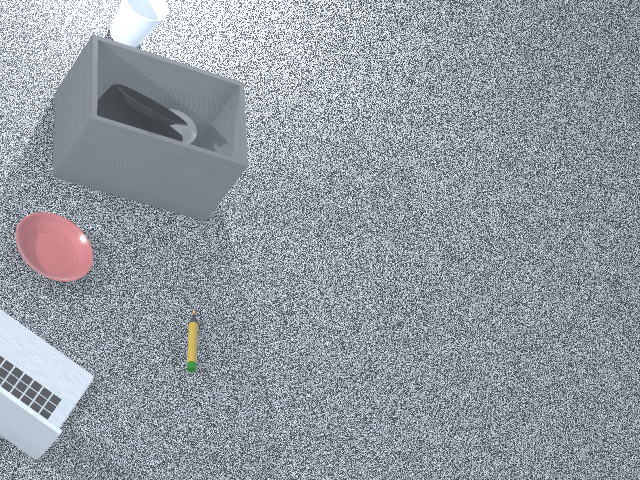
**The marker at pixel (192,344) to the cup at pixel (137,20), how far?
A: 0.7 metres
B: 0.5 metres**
A

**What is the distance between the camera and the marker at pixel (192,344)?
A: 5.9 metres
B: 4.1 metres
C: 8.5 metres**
B

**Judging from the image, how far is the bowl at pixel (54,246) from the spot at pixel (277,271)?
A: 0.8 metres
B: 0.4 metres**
B

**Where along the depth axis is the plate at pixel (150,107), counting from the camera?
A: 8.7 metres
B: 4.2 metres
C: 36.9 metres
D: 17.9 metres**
B

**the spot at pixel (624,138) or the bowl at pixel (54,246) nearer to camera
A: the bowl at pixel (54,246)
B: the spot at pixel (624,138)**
A

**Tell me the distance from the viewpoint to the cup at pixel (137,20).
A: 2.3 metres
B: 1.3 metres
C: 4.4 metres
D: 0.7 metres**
C

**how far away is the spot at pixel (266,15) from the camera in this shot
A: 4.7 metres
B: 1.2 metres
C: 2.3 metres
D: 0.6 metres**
A

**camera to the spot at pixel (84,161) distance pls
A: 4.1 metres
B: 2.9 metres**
A

